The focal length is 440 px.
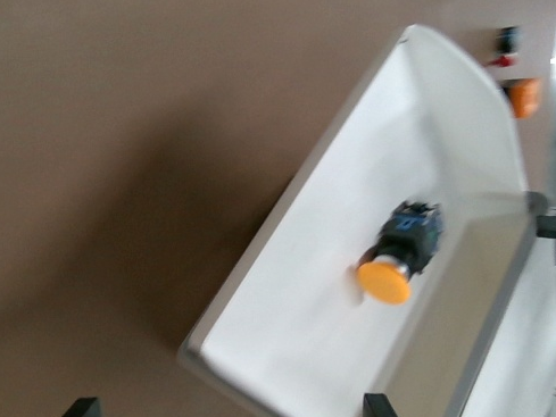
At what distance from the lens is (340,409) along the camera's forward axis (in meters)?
0.325

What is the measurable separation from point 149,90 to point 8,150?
13.2 centimetres

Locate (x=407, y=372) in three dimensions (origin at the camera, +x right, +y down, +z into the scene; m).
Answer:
(0.106, 0.134, 0.354)

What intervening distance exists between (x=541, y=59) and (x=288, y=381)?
4.405ft

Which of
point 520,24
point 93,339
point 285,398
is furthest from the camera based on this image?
point 520,24

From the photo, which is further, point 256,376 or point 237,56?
point 237,56

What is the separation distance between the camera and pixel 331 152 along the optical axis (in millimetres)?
264

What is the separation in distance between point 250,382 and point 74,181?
22.9 cm

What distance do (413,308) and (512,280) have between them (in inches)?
3.17

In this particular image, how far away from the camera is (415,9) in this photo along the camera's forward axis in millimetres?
720

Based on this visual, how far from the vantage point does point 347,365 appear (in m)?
0.322

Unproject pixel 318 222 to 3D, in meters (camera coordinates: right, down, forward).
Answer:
(0.024, 0.009, 0.268)

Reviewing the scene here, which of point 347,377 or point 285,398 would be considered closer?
point 285,398

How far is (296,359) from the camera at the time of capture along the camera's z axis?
0.275 m

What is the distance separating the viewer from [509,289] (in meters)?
0.346

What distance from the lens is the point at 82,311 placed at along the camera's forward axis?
383 millimetres

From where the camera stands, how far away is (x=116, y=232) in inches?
15.65

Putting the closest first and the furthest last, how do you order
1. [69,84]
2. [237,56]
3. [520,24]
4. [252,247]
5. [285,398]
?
[252,247]
[285,398]
[69,84]
[237,56]
[520,24]

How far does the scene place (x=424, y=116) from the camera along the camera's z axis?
345mm

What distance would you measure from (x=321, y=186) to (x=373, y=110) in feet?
0.222

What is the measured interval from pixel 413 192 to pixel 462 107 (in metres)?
0.071

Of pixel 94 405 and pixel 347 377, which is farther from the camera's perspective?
pixel 347 377

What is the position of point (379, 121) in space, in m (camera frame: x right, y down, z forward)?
(0.067, -0.058, 0.300)
